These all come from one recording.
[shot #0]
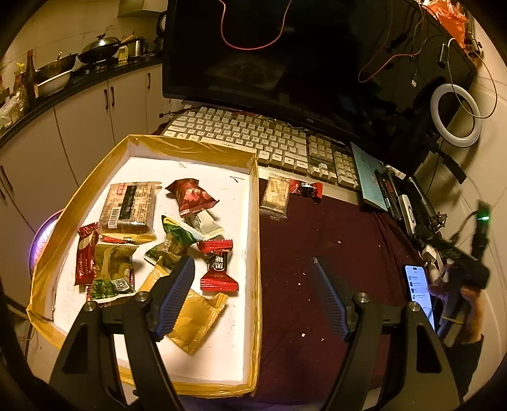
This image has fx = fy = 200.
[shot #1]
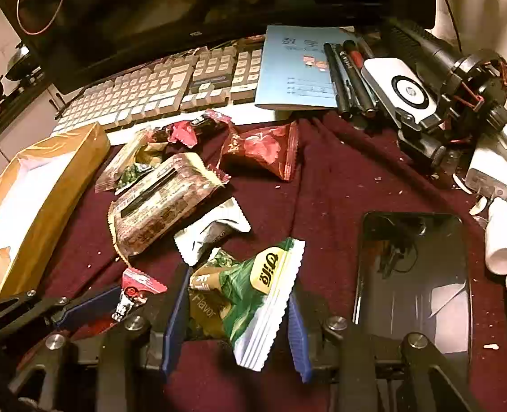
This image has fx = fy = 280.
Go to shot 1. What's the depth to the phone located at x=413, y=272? 13.7 cm
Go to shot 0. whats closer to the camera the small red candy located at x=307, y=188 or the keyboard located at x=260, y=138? the small red candy
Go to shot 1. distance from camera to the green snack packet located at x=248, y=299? 10.1 cm
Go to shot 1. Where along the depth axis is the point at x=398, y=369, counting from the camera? 6.5 cm
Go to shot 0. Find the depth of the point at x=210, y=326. 15.1 cm
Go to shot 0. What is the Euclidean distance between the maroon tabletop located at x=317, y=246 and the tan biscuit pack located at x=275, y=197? 9.3 cm
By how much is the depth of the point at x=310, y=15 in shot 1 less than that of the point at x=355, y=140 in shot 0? 9.7 cm
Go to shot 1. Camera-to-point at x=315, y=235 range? 17.6 cm
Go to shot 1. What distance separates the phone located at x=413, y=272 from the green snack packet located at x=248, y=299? 10.1 cm
